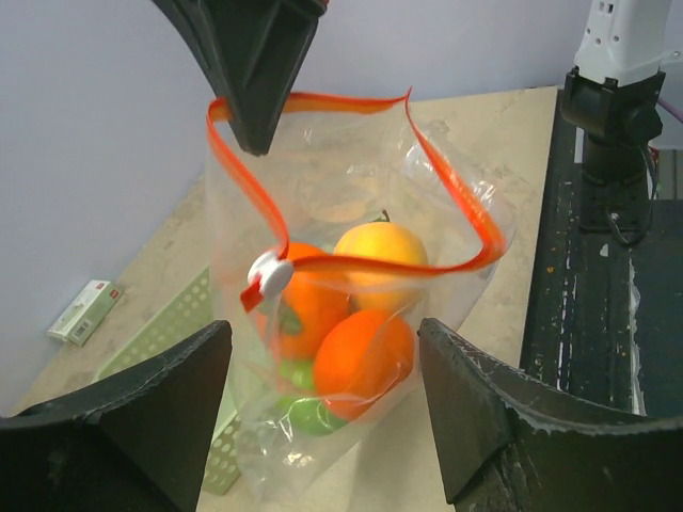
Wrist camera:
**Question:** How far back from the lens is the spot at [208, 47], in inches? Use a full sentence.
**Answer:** The estimated depth of the spot at [208, 47] from the camera is 8.4 in.

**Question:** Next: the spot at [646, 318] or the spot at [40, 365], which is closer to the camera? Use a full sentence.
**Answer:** Of the spot at [40, 365] and the spot at [646, 318], the one nearer the lens is the spot at [646, 318].

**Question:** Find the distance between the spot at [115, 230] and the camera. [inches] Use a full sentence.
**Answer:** The z-distance from the camera to the spot at [115, 230] is 30.2 in.

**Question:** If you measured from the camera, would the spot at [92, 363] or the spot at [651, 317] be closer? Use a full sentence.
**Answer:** In this photo, of the spot at [92, 363] and the spot at [651, 317], the one closer to the camera is the spot at [651, 317].

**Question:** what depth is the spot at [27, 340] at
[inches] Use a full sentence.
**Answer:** The distance between the lens and the spot at [27, 340] is 25.8 in.

